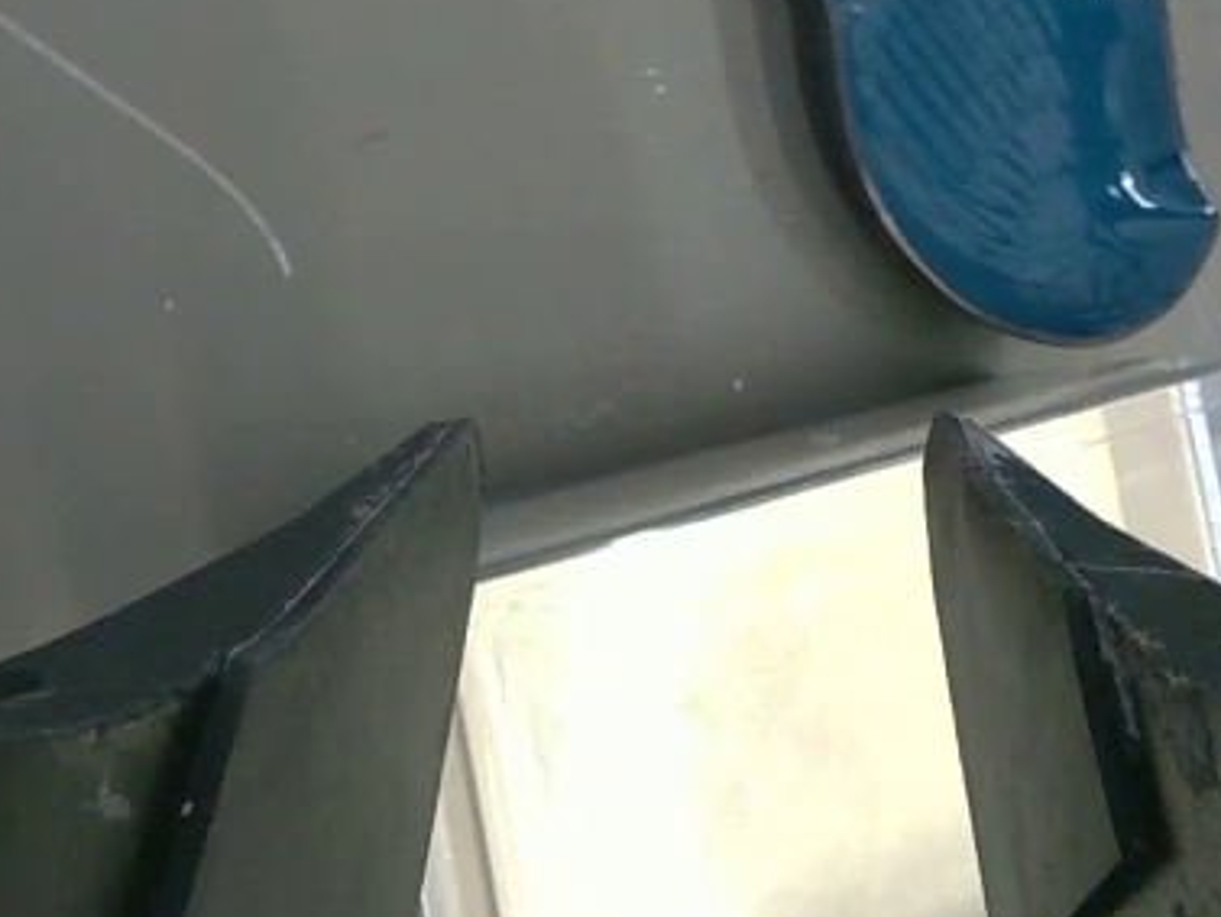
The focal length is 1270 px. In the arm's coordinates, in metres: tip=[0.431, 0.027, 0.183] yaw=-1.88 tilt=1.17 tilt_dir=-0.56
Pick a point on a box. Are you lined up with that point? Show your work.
Box: pixel (707, 808)
Where the gripper would land if lowered vertically: (339, 514)
Error right in the picture ≈ 0.076 m
Error up in the picture ≈ -0.064 m
Picture right, in the arm's axes = (cos(yaw), sin(yaw)) = (cos(-1.88), sin(-1.88)) = (-0.304, -0.953)
Picture up, in the arm's axes = (-sin(yaw), cos(yaw)) = (0.953, -0.304)
Move = error right × picture right + error up × picture up = 0.076 × (-0.304, -0.953) + (-0.064) × (0.953, -0.304) = (-0.084, -0.053) m
Goal = tip + move = (0.431, 0.027) + (-0.084, -0.053) = (0.347, -0.026) m
Distance to move = √((-0.084)² + (-0.053)²) = 0.099 m
Lined up (within 0.02 m)? 0.099 ≥ 0.02, so no
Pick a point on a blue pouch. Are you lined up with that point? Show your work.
Blue pouch: pixel (999, 30)
Where the gripper would land if lowered vertically: (339, 514)
Error right in the picture ≈ 0.197 m
Error up in the picture ≈ 0.158 m
Picture right, in the arm's axes = (cos(yaw), sin(yaw)) = (cos(-1.88), sin(-1.88)) = (-0.304, -0.953)
Picture up, in the arm's axes = (-sin(yaw), cos(yaw)) = (0.953, -0.304)
Move = error right × picture right + error up × picture up = 0.197 × (-0.304, -0.953) + 0.158 × (0.953, -0.304) = (0.091, -0.236) m
Goal = tip + move = (0.431, 0.027) + (0.091, -0.236) = (0.522, -0.209) m
Distance to move = √(0.091² + (-0.236)²) = 0.253 m
Lined up (within 0.02 m)? 0.253 ≥ 0.02, so no
